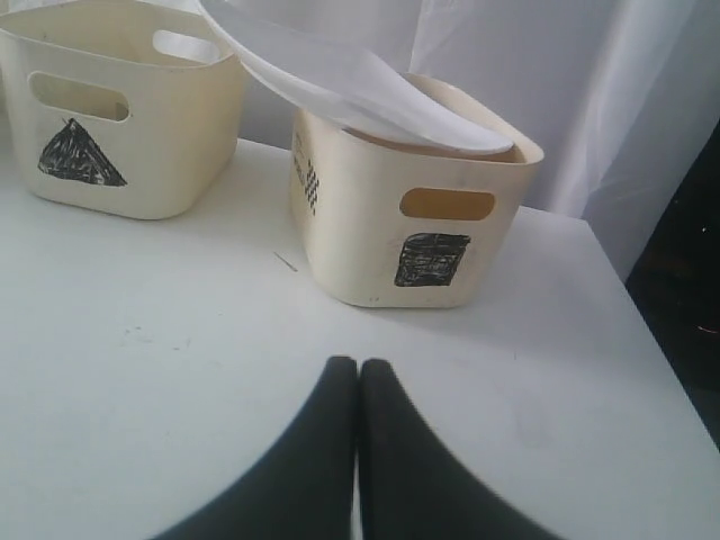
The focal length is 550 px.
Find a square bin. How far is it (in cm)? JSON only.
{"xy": [410, 214], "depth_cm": 40.5}
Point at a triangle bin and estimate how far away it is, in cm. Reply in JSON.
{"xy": [118, 106], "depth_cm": 46.1}
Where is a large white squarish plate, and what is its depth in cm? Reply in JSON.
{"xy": [336, 74], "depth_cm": 52.7}
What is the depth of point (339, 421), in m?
0.088
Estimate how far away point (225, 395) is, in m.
0.347
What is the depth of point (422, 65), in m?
0.715
